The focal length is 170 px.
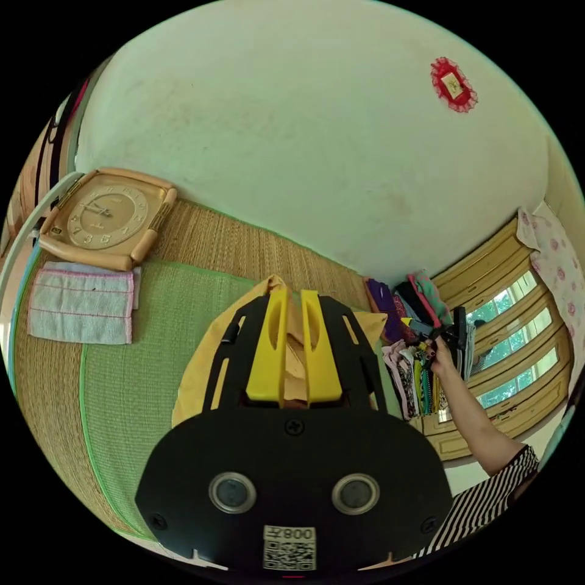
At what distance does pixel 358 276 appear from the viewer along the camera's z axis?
1.114m

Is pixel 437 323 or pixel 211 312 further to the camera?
pixel 437 323

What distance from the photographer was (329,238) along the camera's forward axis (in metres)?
0.808

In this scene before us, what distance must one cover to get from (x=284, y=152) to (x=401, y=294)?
1270 mm

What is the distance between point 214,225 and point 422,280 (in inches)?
54.43

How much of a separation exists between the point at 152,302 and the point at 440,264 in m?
1.929

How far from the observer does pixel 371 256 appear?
0.986 meters

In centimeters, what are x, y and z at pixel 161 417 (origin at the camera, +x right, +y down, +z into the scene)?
(-26.1, 23.3, 22.4)

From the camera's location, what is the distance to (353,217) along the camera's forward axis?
2.325ft

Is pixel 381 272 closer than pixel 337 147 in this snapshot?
No

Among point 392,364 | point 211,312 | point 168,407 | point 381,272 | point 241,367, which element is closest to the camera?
point 241,367

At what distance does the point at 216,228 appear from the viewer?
1.754 ft

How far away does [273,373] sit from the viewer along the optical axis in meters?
0.069

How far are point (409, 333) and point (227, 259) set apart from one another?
126.4 cm

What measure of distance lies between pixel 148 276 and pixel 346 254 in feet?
2.986

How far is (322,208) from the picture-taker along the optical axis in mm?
650

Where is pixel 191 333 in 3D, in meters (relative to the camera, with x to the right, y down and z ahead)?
(-0.238, 0.079, 0.348)

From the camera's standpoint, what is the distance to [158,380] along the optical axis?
0.258 m

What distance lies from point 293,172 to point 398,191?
475 mm

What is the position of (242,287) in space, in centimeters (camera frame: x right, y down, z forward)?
(-15.4, -3.2, 49.7)

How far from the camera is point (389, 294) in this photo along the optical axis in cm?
118.2

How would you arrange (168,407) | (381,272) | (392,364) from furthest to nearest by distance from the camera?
(381,272)
(392,364)
(168,407)
